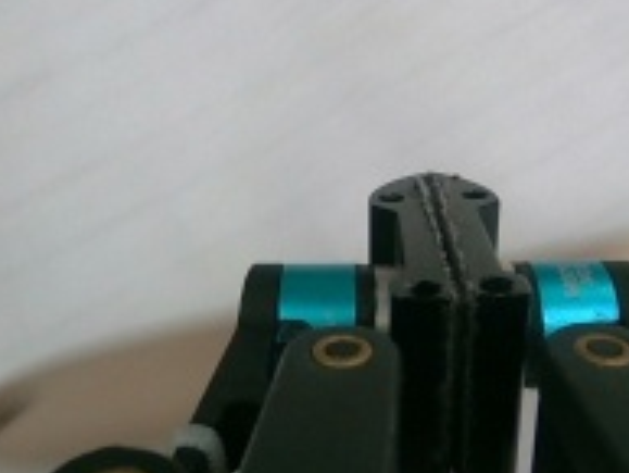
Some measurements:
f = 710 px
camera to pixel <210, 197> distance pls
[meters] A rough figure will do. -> about 0.17 meters
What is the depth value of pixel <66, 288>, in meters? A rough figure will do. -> about 0.17 meters
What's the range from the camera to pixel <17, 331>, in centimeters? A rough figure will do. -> about 16 centimeters
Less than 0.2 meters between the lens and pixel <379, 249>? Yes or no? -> yes
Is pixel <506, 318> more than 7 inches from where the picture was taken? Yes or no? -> no
